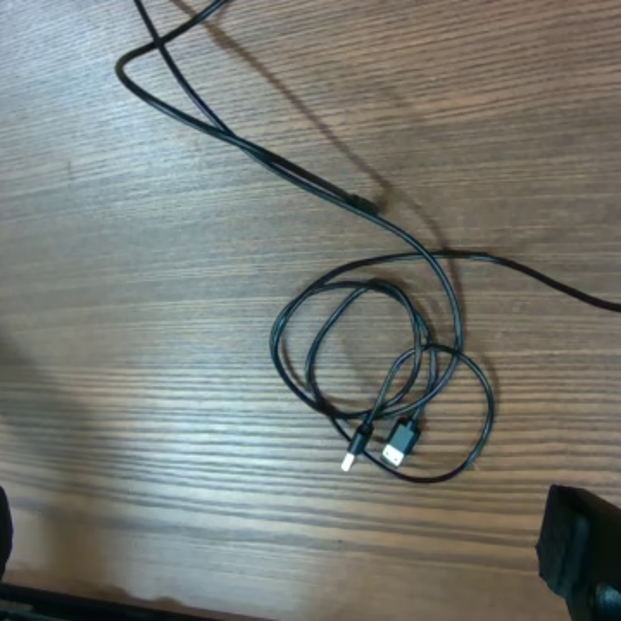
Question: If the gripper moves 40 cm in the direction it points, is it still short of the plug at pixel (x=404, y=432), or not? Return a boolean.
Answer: False

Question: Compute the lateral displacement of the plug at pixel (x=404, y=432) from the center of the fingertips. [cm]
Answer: It comes to 6.7 cm right.

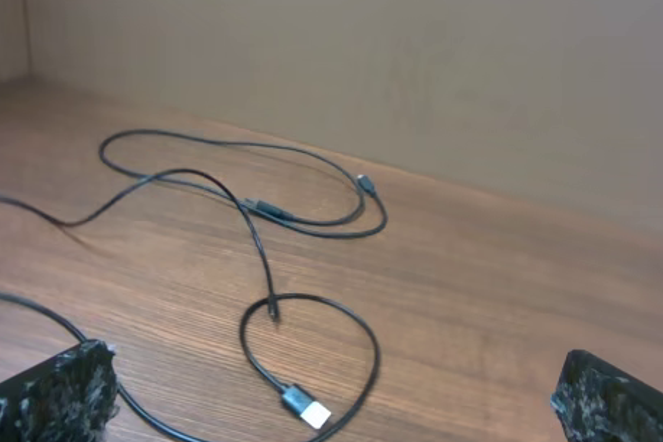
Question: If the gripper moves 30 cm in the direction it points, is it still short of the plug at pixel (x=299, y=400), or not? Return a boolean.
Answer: False

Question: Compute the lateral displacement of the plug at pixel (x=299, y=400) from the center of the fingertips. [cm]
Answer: It comes to 2.6 cm left.

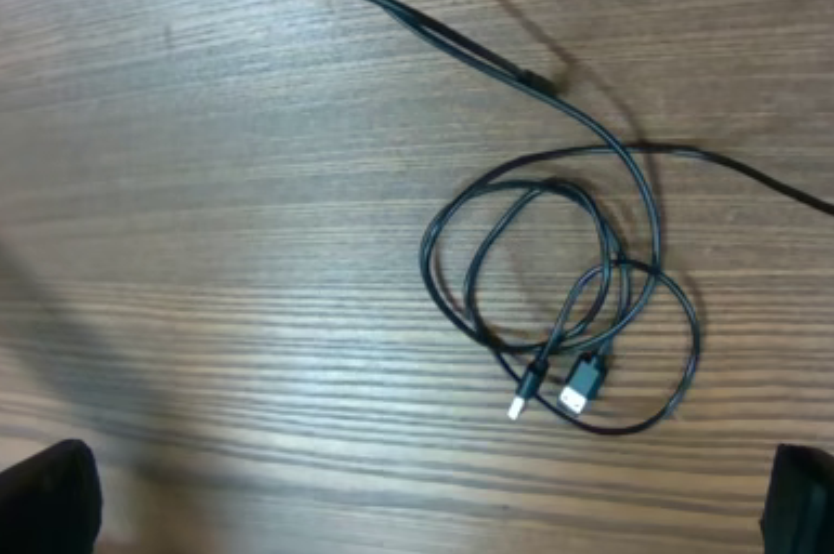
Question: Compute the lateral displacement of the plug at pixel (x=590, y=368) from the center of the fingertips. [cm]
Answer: It comes to 6.5 cm right.

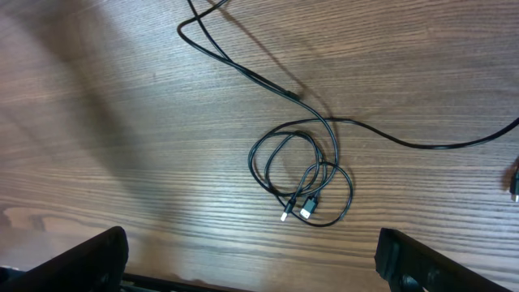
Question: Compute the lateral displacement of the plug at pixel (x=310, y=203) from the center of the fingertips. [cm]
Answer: It comes to 6.5 cm right.

